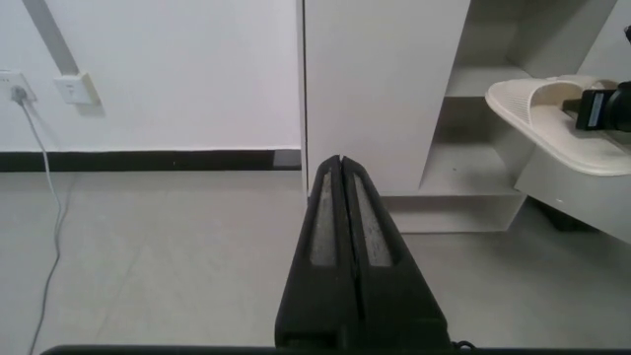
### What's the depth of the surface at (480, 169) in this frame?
28.2 in

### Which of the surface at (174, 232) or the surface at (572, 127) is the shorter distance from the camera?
the surface at (572, 127)

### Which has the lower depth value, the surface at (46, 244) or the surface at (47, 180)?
the surface at (46, 244)

